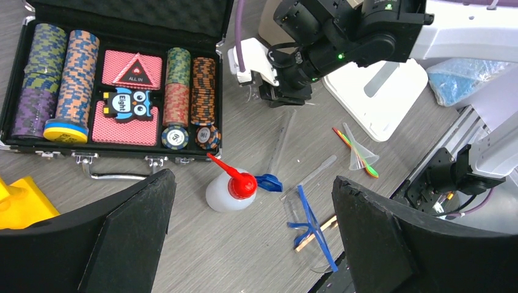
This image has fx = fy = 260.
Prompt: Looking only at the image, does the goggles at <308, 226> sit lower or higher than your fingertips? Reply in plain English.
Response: The goggles at <308, 226> is lower in the image.

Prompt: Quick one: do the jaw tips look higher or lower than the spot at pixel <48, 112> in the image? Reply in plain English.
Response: The jaw tips are lower in the image.

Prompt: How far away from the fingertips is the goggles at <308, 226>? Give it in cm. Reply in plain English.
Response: The Euclidean distance from the gripper fingertips to the goggles at <308, 226> is 34.2 cm.

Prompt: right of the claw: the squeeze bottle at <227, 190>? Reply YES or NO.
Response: NO

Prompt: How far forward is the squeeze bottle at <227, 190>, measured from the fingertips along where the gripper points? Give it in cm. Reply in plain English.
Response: Depth-wise, along the approach, the squeeze bottle at <227, 190> lies in front of the fingers by 9.7 cm.

